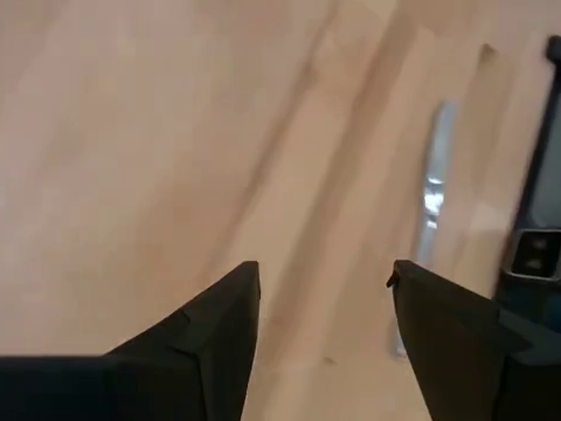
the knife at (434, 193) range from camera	31 centimetres
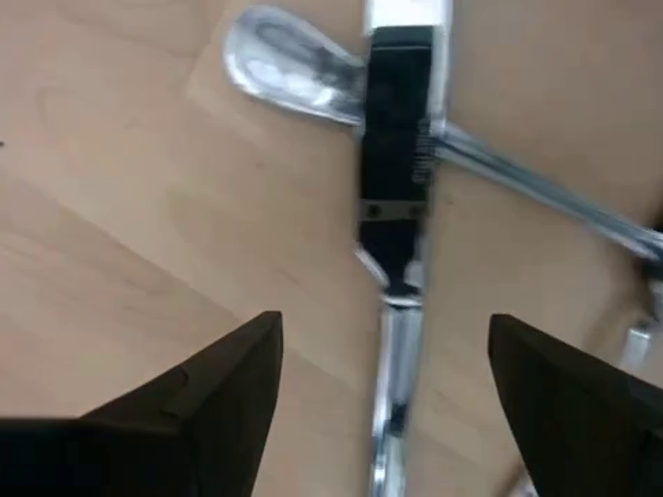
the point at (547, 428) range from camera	8 centimetres
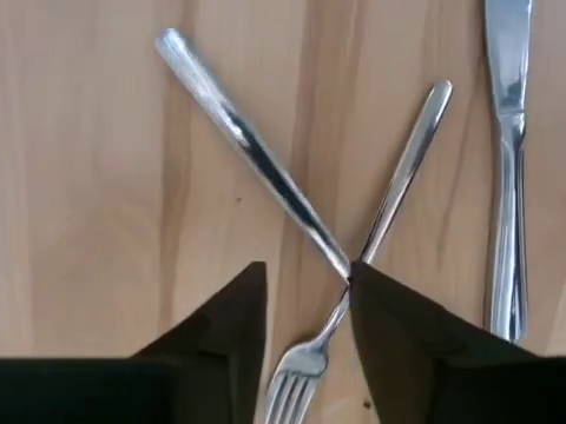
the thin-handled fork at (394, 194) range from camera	15 centimetres
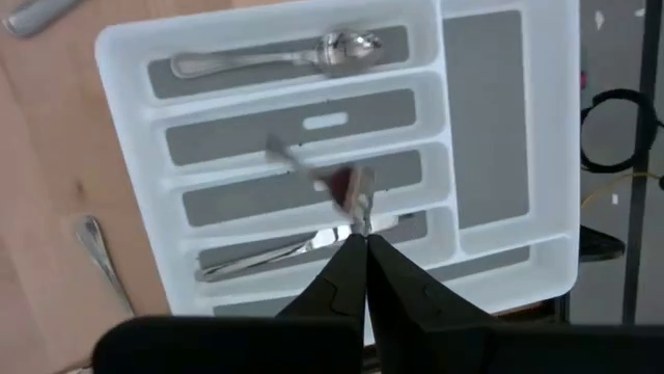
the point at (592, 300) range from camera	148 centimetres
